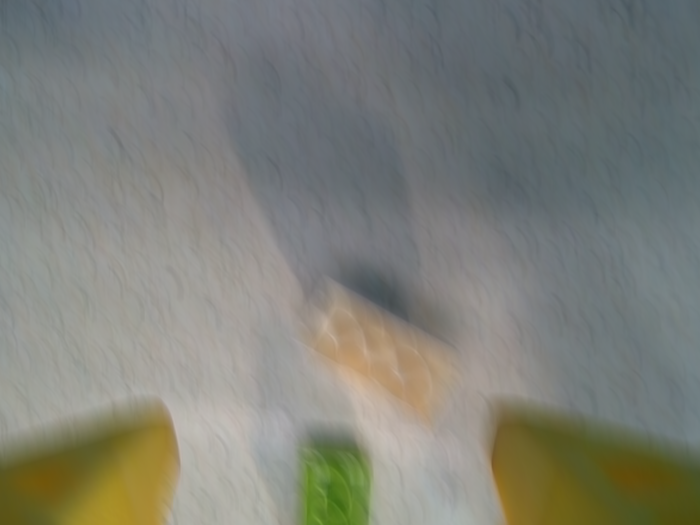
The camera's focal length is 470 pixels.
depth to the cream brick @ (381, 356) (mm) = 201
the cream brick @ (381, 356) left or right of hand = right
